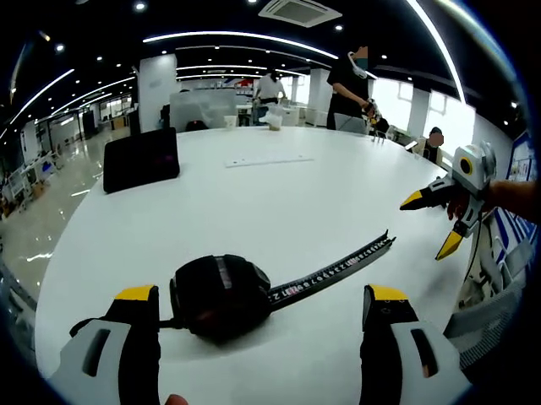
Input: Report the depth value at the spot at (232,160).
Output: 0.533 m
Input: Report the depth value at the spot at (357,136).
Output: 1.268 m
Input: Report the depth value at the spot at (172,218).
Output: 0.295 m
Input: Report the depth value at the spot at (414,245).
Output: 0.263 m
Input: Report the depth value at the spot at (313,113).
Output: 5.260 m
